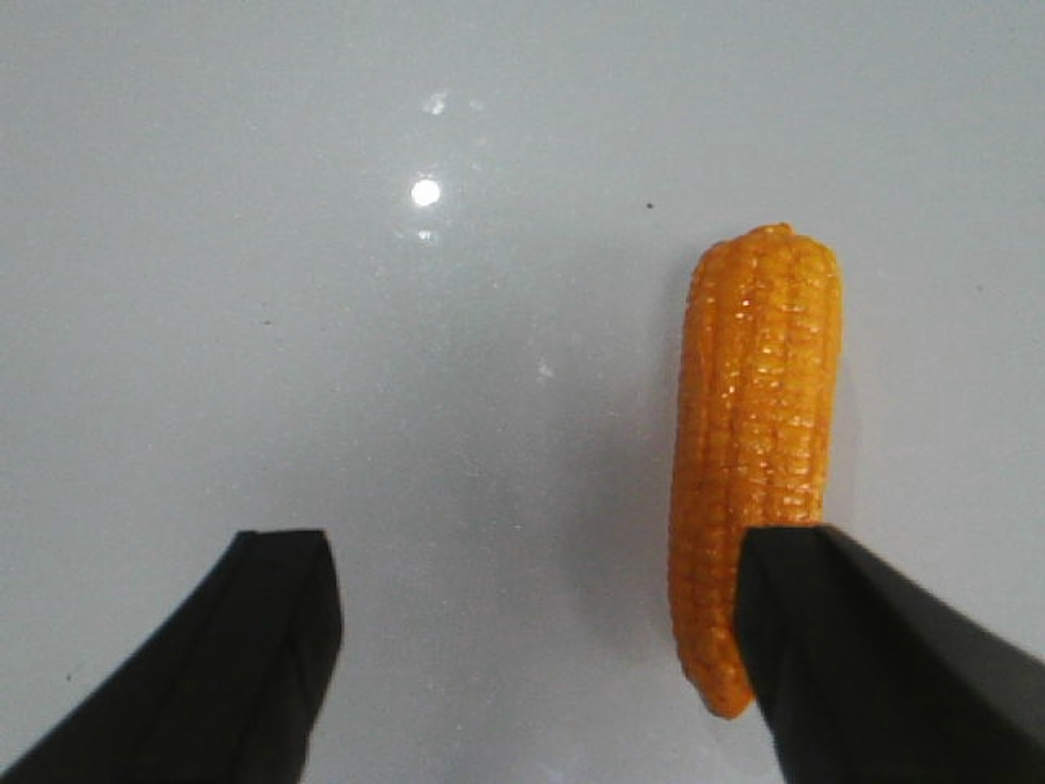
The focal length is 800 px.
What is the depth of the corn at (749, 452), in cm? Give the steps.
Physical size: about 13.7 cm
Opposite edges: (721, 714), (774, 225)
Apparent size = sqrt((774 - 721)^2 + (714 - 225)^2) = 492 px
Distance from the camera = focal length * physical size / apparent size = 800 * 13.7 / 492 = 22.3 cm
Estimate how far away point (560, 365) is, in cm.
27.0
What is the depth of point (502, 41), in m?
0.311
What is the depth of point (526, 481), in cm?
26.0
